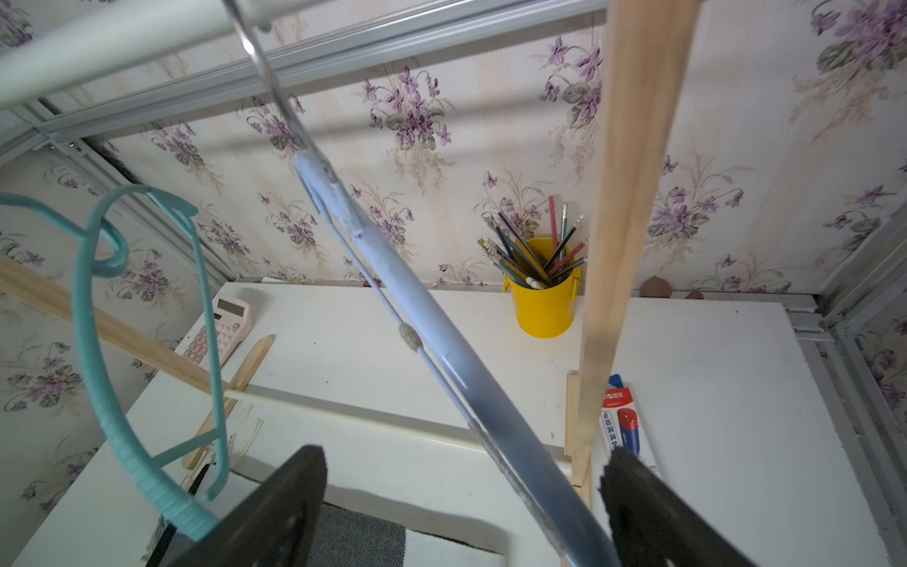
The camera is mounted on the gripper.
Quick one: depth of the small box at (621,430)?
A: 229 millimetres B: 644 millimetres C: 384 millimetres D: 137 millimetres
-> C
hmm, the small box at (621,430)... left of my hand or right?
A: right B: left
-> A
